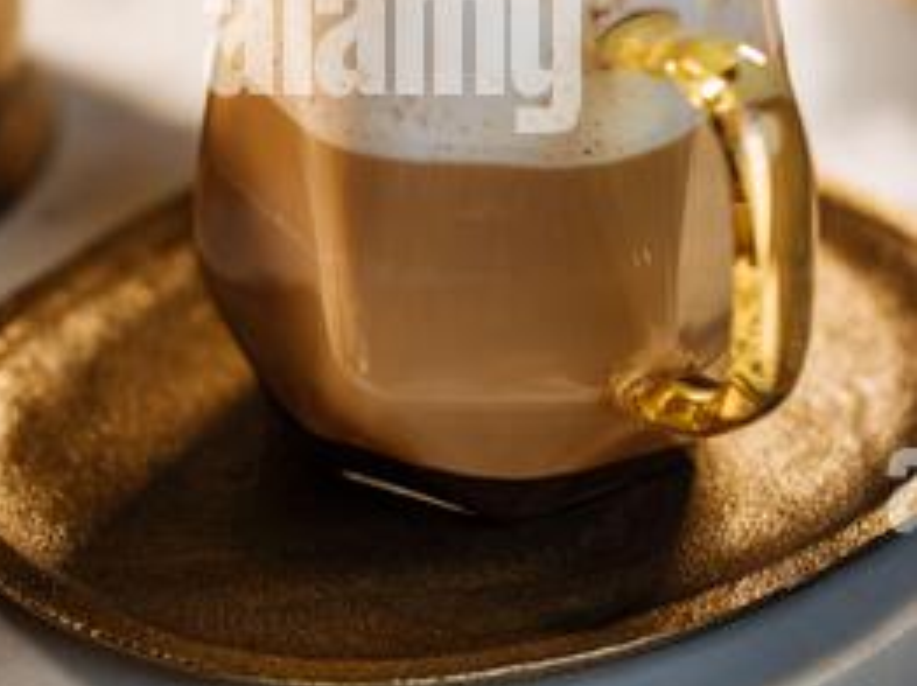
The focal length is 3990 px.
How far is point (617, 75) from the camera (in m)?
0.58
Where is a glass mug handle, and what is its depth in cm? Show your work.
Position in the image: (754, 225)
Opposite edges: (722, 40), (747, 421)
Span in the image = sqrt((747 - 722)^2 + (421 - 40)^2) = 382 px
True span ≈ 5.6 cm
Depth = focal length * true span / span in the image = 3990 * 5.6 / 382 = 58.5 cm
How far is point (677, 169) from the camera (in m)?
0.59
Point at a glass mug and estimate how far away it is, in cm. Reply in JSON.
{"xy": [477, 211], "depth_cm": 58.9}
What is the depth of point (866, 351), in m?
0.66
